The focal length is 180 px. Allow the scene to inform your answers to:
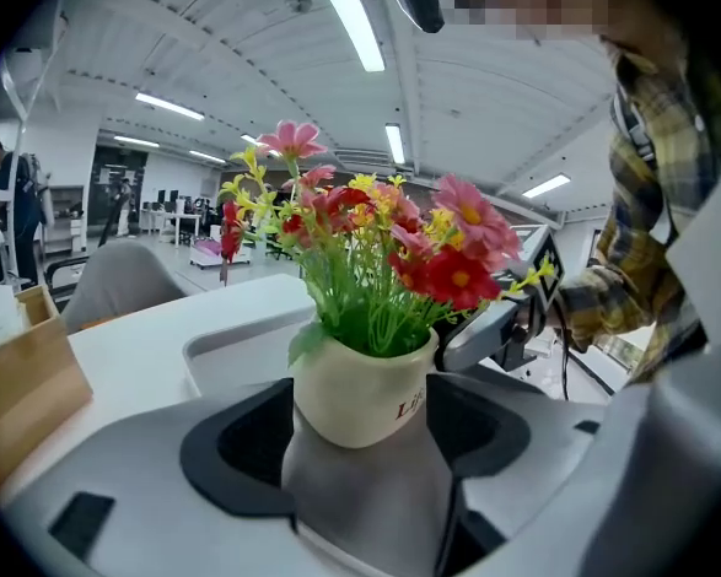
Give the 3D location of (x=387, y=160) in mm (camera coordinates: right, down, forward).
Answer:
(602, -2866, 3653)

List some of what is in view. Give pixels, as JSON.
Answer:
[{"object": "cream pot", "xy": [364, 394]}]

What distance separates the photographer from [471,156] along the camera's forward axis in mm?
2729

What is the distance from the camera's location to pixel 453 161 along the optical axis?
10.203ft

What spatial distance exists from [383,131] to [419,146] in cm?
70.1

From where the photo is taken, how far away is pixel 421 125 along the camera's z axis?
7.642 feet

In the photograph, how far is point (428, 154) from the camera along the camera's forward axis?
3157 mm

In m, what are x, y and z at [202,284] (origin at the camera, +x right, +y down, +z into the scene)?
(-2.064, -0.060, 1.996)

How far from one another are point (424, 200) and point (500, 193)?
5.827 ft

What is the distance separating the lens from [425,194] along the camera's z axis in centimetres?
407.1

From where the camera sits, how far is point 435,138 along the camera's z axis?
8.405 ft

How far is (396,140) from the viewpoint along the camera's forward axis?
2432mm

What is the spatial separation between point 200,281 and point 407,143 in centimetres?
415.2

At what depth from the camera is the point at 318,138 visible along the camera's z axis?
332.5 centimetres

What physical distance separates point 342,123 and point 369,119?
56.7cm
